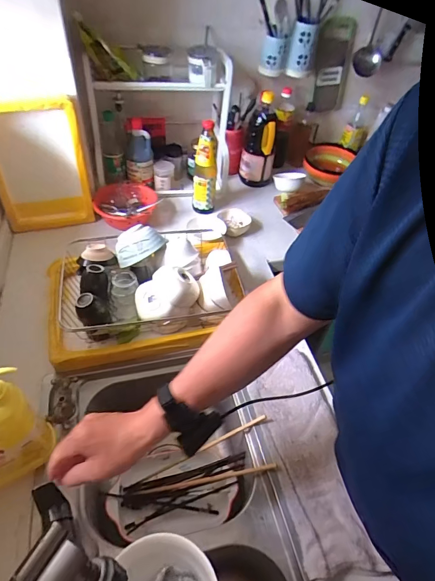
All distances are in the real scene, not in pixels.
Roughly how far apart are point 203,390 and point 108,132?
995 millimetres

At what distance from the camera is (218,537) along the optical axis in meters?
0.61

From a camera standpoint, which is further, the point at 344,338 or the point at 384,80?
the point at 384,80

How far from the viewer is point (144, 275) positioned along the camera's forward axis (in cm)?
89.1

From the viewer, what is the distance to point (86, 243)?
0.91 meters

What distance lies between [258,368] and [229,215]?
2.464 feet

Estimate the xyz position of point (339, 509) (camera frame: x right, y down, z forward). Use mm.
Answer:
(205, 368, 620)

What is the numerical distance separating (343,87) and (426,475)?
1.41 metres

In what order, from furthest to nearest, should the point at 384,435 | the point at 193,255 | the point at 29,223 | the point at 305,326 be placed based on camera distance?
the point at 29,223 > the point at 193,255 > the point at 305,326 > the point at 384,435

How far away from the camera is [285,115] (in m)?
1.30

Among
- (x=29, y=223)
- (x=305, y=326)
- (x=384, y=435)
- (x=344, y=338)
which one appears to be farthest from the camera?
(x=29, y=223)

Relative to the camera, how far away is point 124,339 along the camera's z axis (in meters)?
0.81

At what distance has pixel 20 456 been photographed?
22.83 inches

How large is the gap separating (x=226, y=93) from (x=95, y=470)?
106.5 cm

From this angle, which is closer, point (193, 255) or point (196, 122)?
point (193, 255)

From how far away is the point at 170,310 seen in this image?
2.478ft

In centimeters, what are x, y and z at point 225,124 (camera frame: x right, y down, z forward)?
(2.6, -53.3, 119.0)

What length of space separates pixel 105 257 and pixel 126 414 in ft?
1.47

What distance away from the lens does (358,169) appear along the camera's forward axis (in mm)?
307

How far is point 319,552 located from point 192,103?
49.46 inches

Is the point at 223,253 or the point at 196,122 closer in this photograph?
the point at 223,253

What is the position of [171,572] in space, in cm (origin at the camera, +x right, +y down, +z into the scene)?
(-6.0, 36.2, 47.5)

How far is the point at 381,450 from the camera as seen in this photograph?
0.34 meters
